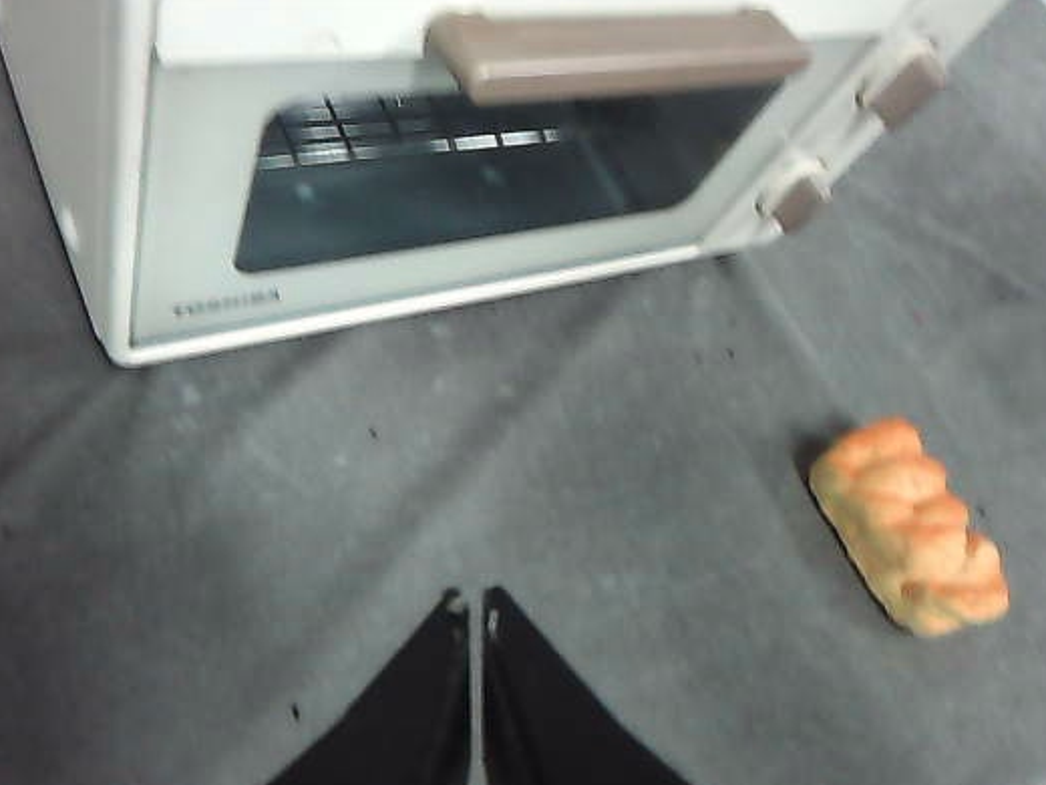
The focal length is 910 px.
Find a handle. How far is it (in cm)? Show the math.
Pixel: (618, 55)
Endpoints: (617, 16), (618, 97)
Span in pixels = √((618 − 617)² + (97 − 16)²) = 81 px
True span ≈ 2.6 cm
Depth = focal length × true span ÷ span in pixels = 910 × 2.6 ÷ 81 = 29.2 cm
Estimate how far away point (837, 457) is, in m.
0.455
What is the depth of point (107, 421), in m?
0.361
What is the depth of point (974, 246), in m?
0.643
